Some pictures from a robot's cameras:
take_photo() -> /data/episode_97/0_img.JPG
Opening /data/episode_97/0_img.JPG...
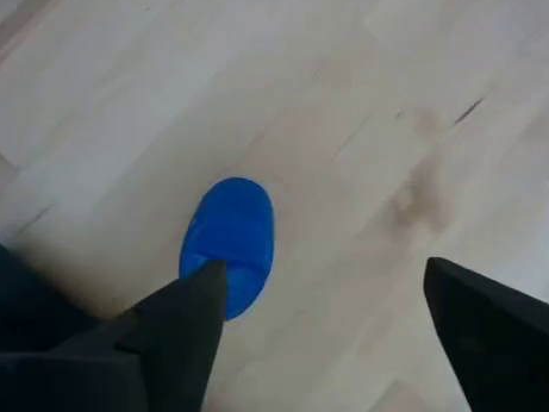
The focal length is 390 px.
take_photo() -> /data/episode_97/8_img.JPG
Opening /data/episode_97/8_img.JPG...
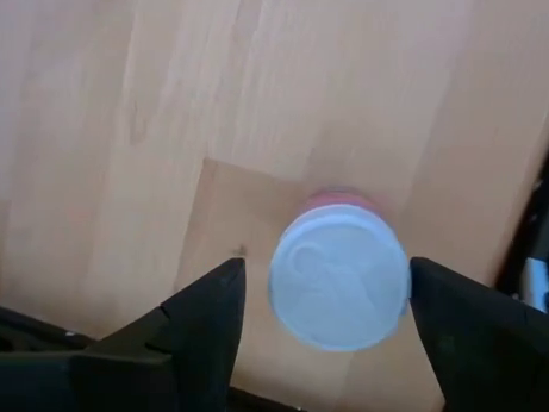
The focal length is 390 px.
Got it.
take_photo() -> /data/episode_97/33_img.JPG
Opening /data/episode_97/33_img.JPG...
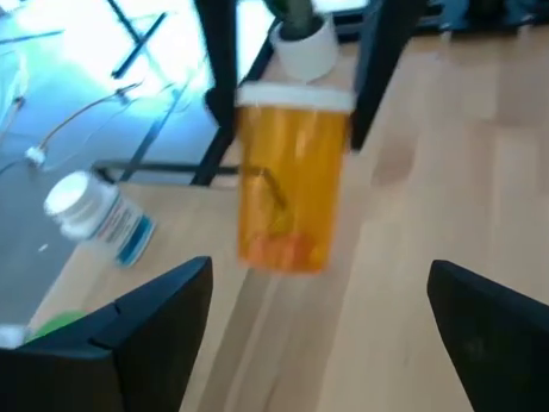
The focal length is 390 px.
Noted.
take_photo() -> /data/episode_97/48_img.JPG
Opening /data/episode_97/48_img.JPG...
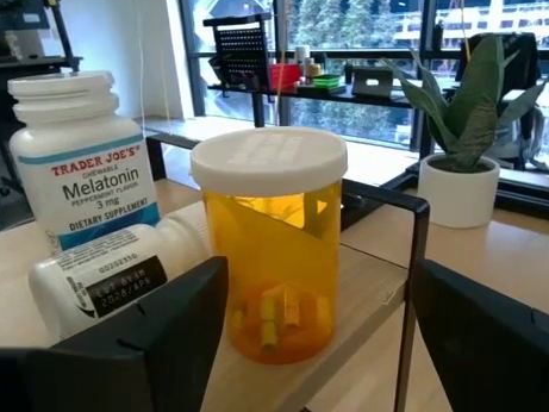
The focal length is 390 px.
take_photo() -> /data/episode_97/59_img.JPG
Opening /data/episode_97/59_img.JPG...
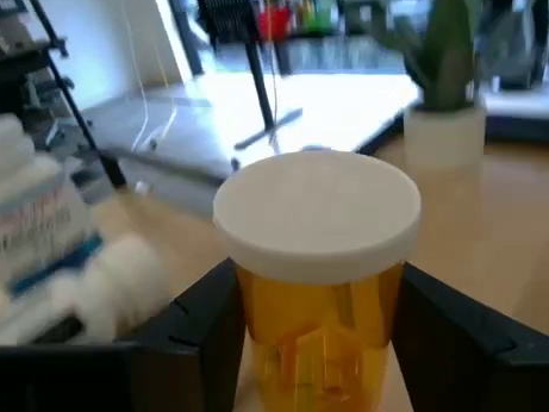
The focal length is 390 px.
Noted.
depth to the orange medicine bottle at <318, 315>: 0.08m
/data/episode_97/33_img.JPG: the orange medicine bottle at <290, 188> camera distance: 0.15m
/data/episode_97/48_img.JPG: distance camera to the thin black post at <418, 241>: 0.16m
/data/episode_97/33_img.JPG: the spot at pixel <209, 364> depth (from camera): 0.27m
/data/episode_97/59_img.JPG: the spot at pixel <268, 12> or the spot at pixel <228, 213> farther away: the spot at pixel <268, 12>
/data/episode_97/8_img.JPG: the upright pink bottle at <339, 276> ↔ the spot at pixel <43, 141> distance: 0.17m
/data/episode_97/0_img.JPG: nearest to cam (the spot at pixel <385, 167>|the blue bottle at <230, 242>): the blue bottle at <230, 242>
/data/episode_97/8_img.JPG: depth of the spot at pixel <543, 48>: 0.16m
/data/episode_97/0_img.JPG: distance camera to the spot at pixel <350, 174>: 0.26m
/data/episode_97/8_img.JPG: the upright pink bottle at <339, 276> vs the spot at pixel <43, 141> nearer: the upright pink bottle at <339, 276>
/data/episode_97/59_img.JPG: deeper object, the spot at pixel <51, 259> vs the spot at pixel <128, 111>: the spot at pixel <128, 111>
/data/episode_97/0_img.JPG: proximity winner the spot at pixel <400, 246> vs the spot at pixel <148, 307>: the spot at pixel <148, 307>
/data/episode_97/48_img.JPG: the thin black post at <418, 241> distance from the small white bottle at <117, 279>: 0.11m
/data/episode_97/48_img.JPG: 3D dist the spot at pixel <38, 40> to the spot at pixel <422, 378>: 3.22m
